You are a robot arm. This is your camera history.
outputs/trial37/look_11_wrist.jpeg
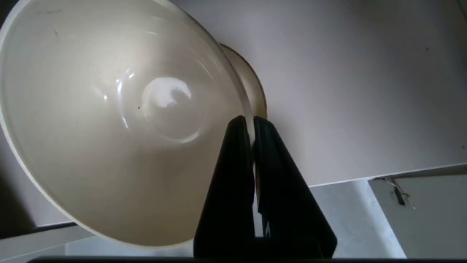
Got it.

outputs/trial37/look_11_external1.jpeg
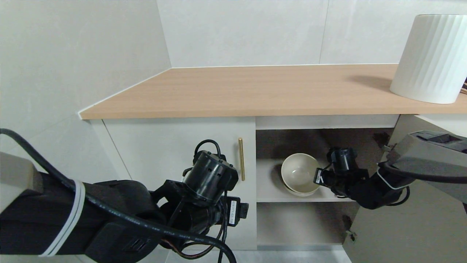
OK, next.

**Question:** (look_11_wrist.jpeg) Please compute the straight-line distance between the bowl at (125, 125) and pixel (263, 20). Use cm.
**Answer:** around 15.9cm

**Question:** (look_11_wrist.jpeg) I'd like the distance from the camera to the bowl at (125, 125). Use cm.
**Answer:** around 17.8cm

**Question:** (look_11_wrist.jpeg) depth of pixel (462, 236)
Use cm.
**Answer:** around 19.8cm

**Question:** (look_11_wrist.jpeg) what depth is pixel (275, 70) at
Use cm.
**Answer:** around 21.3cm

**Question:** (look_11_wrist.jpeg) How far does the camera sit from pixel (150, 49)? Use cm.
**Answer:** around 15.2cm

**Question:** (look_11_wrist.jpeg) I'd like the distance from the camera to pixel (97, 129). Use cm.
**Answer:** around 16.9cm

